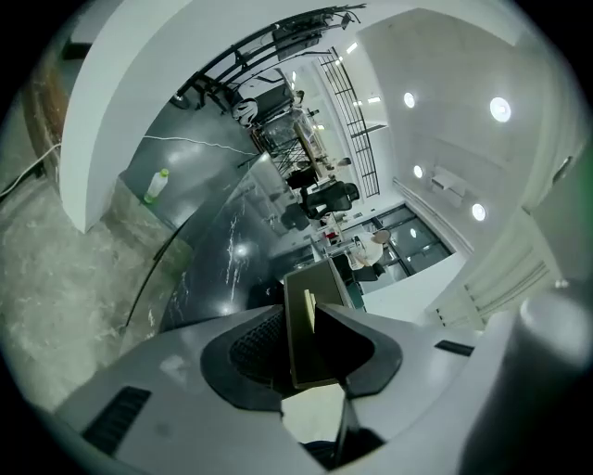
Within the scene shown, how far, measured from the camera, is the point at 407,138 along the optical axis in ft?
14.122

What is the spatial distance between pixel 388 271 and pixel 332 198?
4.302 m

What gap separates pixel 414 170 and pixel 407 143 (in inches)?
48.81

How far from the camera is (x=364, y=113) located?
190.05 inches

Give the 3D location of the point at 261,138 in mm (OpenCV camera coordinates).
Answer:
(-661, -1747, 2147)

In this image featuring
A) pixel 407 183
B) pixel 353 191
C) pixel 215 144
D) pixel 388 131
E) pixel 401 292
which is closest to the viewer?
pixel 215 144

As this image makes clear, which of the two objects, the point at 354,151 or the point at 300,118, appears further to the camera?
the point at 354,151

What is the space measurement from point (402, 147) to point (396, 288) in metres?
6.003

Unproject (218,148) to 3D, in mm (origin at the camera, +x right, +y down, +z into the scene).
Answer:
(-777, -846, 1104)

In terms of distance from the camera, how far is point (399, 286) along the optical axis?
3.762 metres

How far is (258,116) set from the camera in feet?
6.635

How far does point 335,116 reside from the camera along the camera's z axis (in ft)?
14.095

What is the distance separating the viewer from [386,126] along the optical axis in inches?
185.91

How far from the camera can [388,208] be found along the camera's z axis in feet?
19.968

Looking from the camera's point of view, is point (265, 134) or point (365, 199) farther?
point (365, 199)

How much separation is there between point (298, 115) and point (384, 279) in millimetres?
5385

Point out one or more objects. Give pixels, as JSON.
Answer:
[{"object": "box", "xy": [320, 283]}]

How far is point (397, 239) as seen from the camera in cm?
520.7
